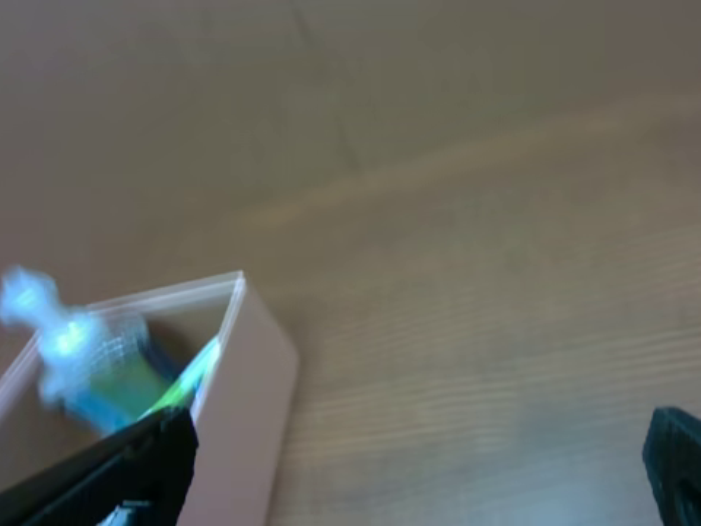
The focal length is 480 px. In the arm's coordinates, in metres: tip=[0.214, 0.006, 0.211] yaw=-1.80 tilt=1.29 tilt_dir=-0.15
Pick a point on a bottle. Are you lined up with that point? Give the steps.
Bottle: pixel (101, 380)
Going straight down, the gripper lands: below the picture
Gap right in the picture ≈ -0.274 m
Gap up in the picture ≈ 0.151 m
Picture right, in the arm's axes = (cos(yaw), sin(yaw)) = (cos(-1.80), sin(-1.80)) = (-0.227, -0.974)
Picture up, in the arm's axes = (-sin(yaw), cos(yaw)) = (0.974, -0.227)
Move = gap right · picture right + gap up · picture up = -0.274 · (-0.227, -0.974) + 0.151 · (0.974, -0.227) = (0.209, 0.233) m
Target = tip + move = (0.214, 0.006) + (0.209, 0.233) = (0.423, 0.239) m
Distance to move = √(0.209² + 0.233²) = 0.313 m
Lined up (within 0.02 m)? 0.313 ≥ 0.02, so no
